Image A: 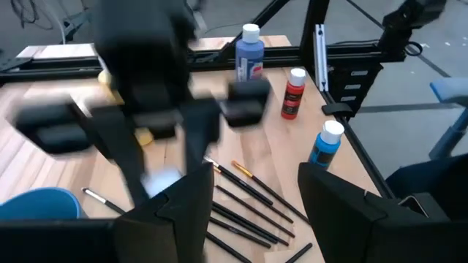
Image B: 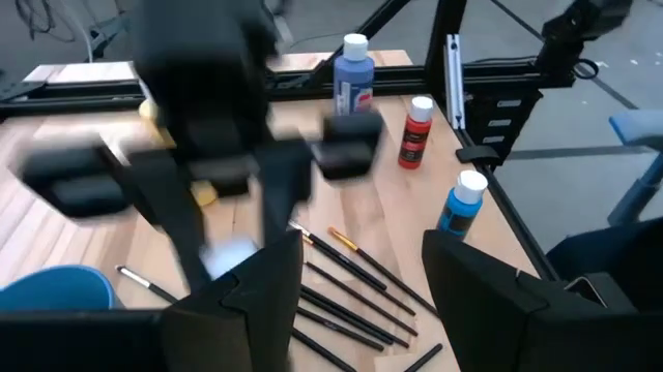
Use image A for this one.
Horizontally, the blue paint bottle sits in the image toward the right.
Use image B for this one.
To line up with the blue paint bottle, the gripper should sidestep right.
